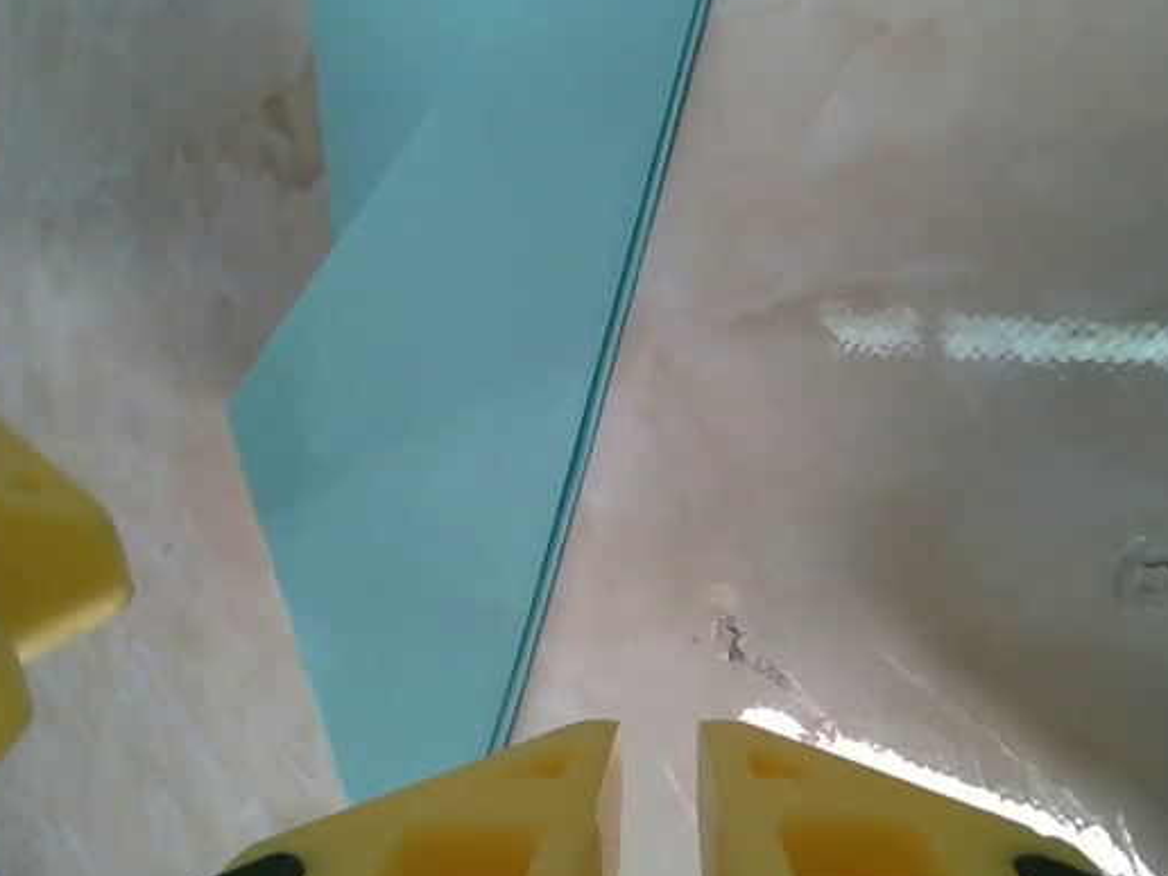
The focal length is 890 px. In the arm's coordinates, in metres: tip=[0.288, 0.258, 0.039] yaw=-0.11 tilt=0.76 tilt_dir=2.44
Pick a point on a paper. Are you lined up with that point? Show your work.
Paper: pixel (508, 53)
Spot straight below the gripper: (805, 682)
Offset right in the image ≈ -0.051 m
Offset up in the image ≈ 0.092 m
Image right, in the arm's axes = (cos(yaw), sin(yaw)) = (cos(-0.11), sin(-0.11)) = (0.994, -0.110)
Image up, in the arm's axes = (-sin(yaw), cos(yaw)) = (0.110, 0.994)
Move = offset right * image right + offset up * image up = -0.051 * (0.994, -0.110) + 0.092 * (0.110, 0.994) = (-0.041, 0.097) m
Target = tip + move = (0.288, 0.258) + (-0.041, 0.097) = (0.247, 0.355) m
Distance to move = sqrt((-0.041)^2 + 0.097^2) = 0.105 m
Lined up (within 0.02 m)? 0.105 >= 0.02, so no
